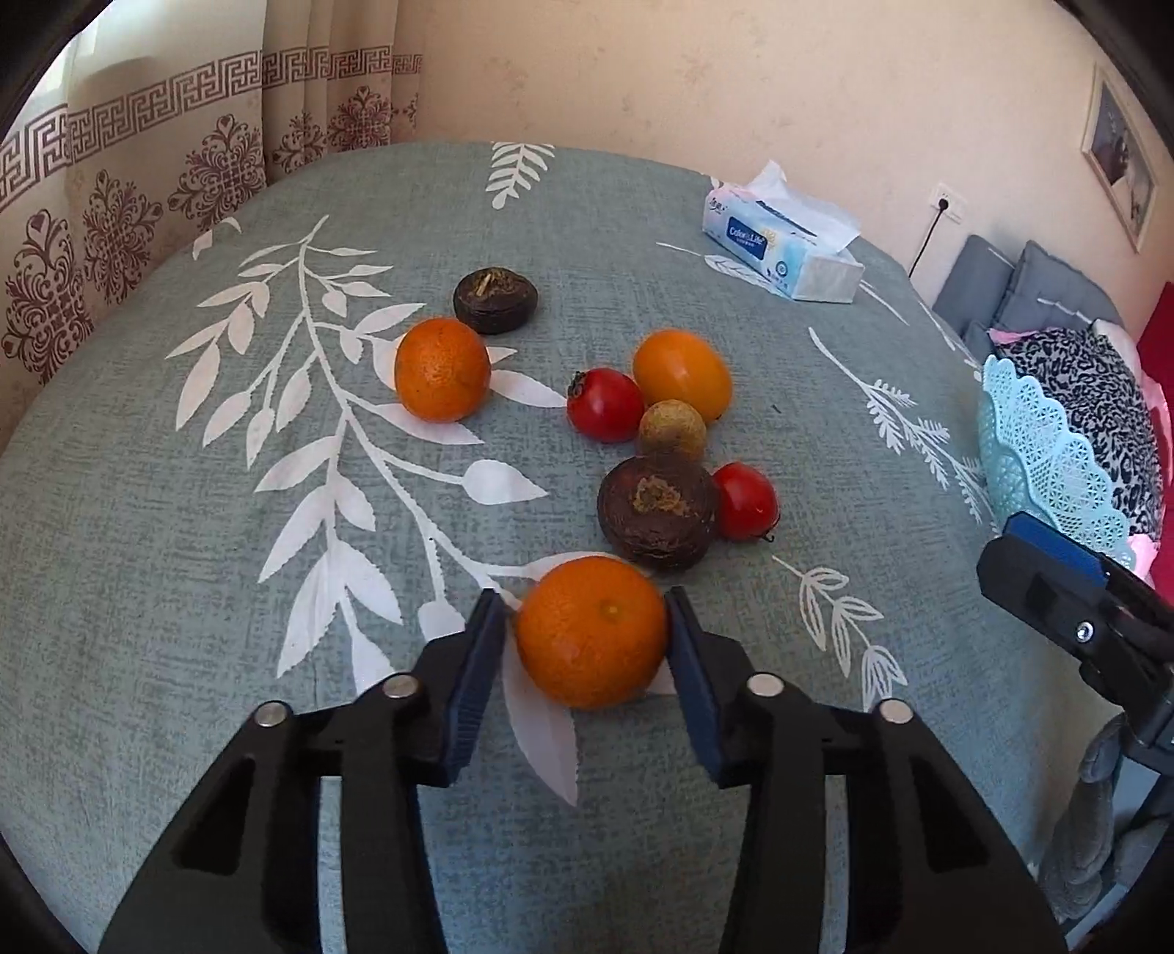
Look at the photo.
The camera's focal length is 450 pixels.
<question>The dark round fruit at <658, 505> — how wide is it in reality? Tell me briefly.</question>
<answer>Best guess: 3.7 cm.</answer>
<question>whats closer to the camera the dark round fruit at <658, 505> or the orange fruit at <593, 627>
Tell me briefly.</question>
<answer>Should be the orange fruit.</answer>
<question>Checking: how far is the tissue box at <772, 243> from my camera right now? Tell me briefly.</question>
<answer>28.7 cm, roughly.</answer>
